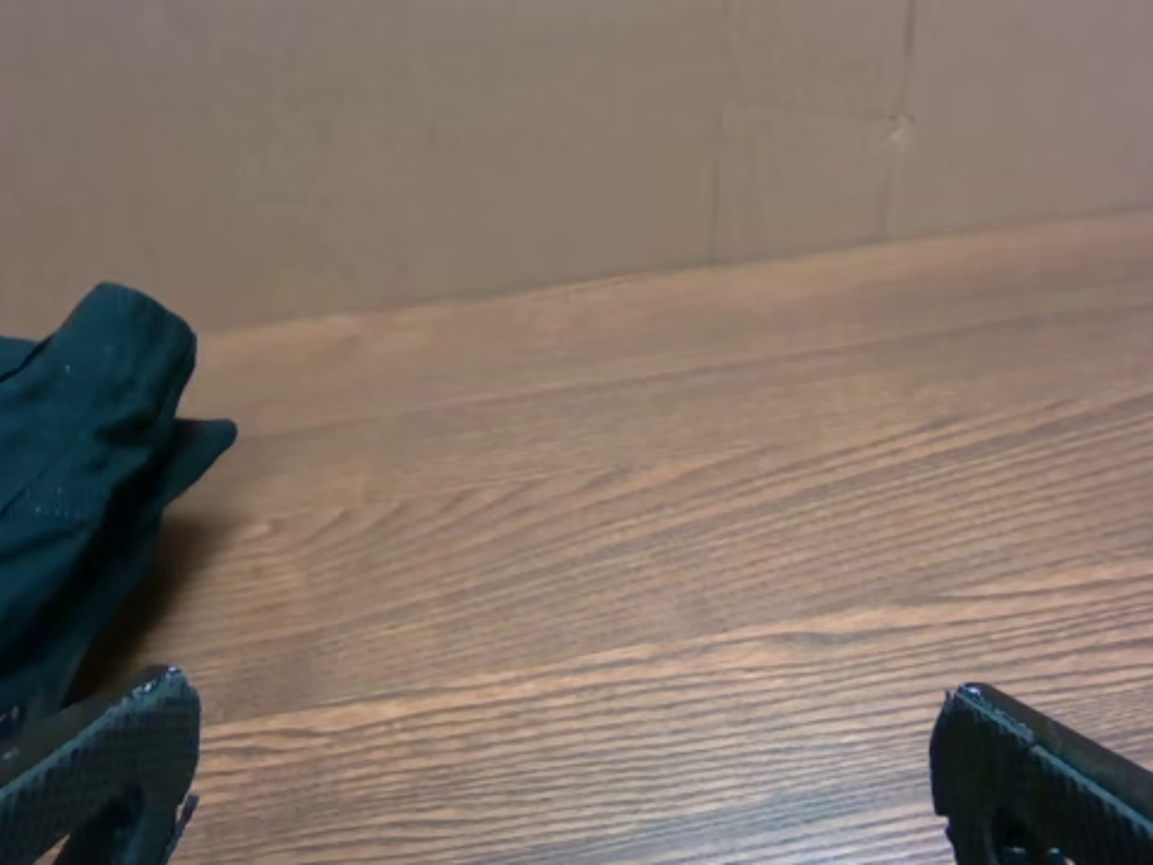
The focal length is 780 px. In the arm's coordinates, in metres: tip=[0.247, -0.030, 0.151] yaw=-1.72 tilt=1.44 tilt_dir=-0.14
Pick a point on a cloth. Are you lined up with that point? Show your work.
Cloth: at (1, 455)
Going straight down, the gripper lands: below the image
Gap right in the image ≈ -0.195 m
Gap up in the image ≈ 0.151 m
Image right, in the arm's axes = (cos(yaw), sin(yaw)) = (cos(-1.72), sin(-1.72)) = (-0.149, -0.989)
Image up, in the arm's axes = (-sin(yaw), cos(yaw)) = (0.989, -0.149)
Move = gap right * image right + gap up * image up = -0.195 * (-0.149, -0.989) + 0.151 * (0.989, -0.149) = (0.178, 0.170) m
New position = tip + move = (0.247, -0.030) + (0.178, 0.170) = (0.425, 0.140) m
Distance to move = sqrt(0.178^2 + 0.170^2) = 0.246 m
Lined up (within 0.02 m)? 0.246 >= 0.02, so no
